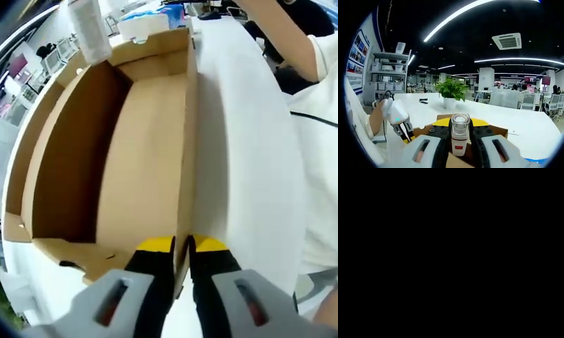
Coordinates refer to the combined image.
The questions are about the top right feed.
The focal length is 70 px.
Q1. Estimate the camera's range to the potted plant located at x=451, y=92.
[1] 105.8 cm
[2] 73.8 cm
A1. 2

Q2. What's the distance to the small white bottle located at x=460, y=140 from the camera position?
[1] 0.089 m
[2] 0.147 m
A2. 1

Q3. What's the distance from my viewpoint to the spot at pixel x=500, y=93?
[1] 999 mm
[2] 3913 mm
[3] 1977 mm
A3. 1

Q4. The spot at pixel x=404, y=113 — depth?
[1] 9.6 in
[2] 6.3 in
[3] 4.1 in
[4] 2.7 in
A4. 2

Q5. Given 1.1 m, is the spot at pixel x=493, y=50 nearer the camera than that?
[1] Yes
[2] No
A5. 2

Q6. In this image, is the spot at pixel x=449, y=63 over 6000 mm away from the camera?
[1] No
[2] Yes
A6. 1

